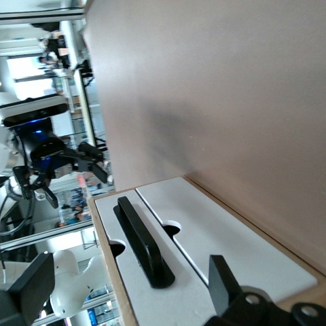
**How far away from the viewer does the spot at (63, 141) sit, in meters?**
The depth is 0.517m.

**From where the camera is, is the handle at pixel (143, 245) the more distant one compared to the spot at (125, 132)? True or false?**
false

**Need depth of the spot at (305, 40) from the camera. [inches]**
Its depth is about 9.0in.

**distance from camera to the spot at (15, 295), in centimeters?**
About 11.0cm.

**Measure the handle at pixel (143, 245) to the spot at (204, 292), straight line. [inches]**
3.1in or so.

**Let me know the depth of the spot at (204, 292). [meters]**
The depth is 0.263m.

